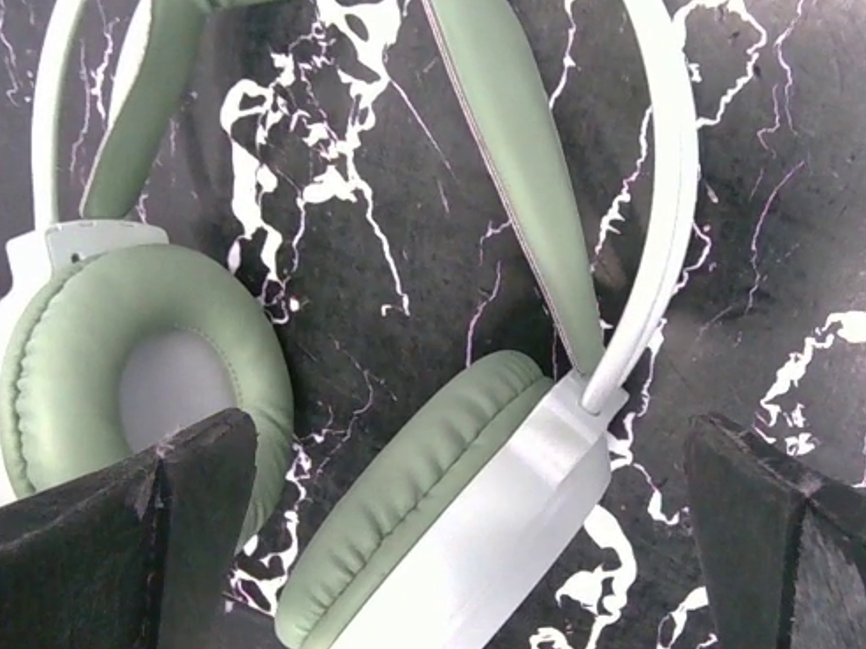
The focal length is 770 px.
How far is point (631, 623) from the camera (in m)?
0.27
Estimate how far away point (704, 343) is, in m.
0.22
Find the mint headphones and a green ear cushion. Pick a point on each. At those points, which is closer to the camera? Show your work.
Mint headphones: at (122, 345), depth ≈ 20.9 cm
Green ear cushion: at (412, 482), depth ≈ 17.4 cm
Compare the depths: 17.4 < 20.9
Closer: green ear cushion
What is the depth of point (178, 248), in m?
0.23
